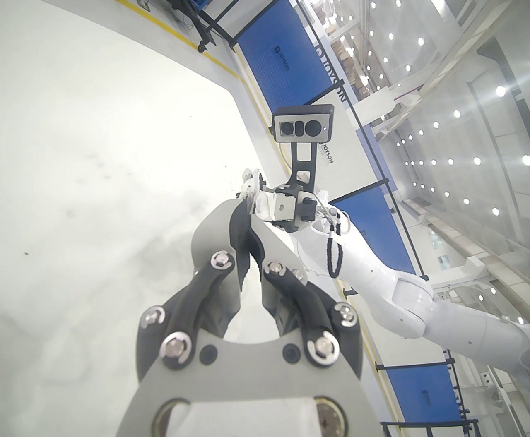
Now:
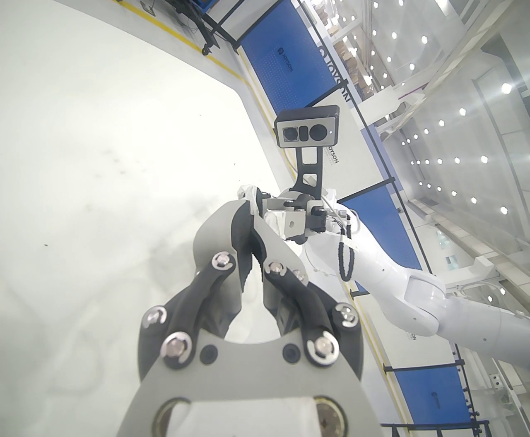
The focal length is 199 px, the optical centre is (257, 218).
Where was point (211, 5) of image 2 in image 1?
[207, 1]
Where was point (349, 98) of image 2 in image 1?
[345, 98]
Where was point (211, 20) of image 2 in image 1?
[207, 17]
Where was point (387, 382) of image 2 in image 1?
[379, 380]
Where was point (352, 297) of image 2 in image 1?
[345, 296]
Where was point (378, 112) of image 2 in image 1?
[374, 112]
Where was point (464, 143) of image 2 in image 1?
[457, 145]
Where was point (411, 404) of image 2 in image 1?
[403, 401]
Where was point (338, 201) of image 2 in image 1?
[329, 202]
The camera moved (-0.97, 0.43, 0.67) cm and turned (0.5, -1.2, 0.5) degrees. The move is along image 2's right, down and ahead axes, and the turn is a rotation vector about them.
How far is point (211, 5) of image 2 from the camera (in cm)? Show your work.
In image 1: (207, 1)
Lens distortion: too large to triangulate
Depth by eye ≈ 213.5 cm
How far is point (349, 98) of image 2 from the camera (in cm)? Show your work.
In image 1: (345, 98)
Lens distortion: small
With the camera's turn undone = (345, 98) rotated by (-0.5, 1.2, -0.5) degrees = (348, 98)
Shift in x = 348 - 349 = -1 px, too small to triangulate
Depth by eye ≈ 252.5 cm
